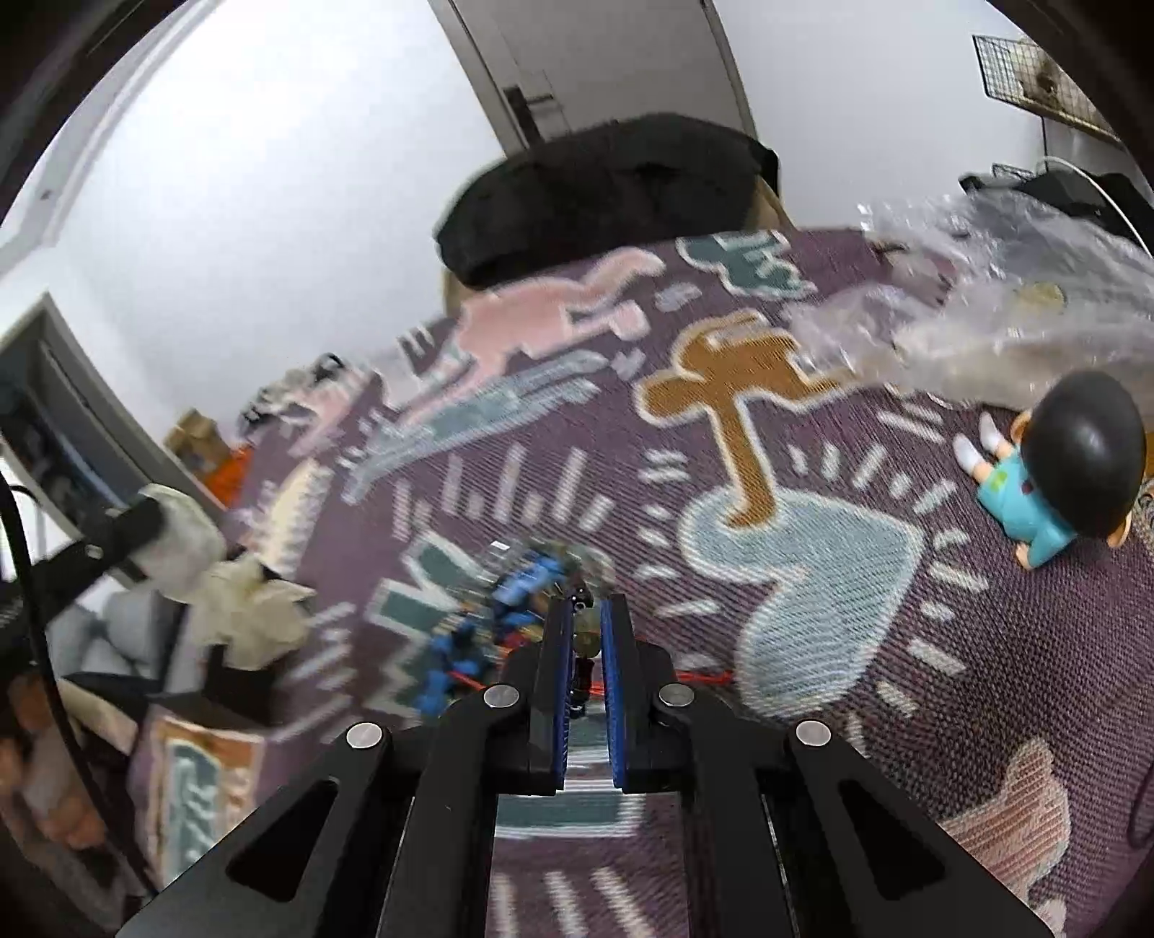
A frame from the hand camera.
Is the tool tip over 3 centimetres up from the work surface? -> yes
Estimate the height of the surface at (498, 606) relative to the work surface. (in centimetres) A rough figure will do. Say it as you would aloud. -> two centimetres
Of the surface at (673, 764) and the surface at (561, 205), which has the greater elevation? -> the surface at (673, 764)
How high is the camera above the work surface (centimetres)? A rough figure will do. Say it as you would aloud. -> seventeen centimetres
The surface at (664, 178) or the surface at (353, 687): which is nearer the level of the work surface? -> the surface at (353, 687)
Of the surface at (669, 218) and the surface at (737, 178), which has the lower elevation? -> the surface at (669, 218)
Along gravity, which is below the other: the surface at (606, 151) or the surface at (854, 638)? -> the surface at (854, 638)
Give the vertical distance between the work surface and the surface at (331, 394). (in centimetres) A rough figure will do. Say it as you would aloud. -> two centimetres
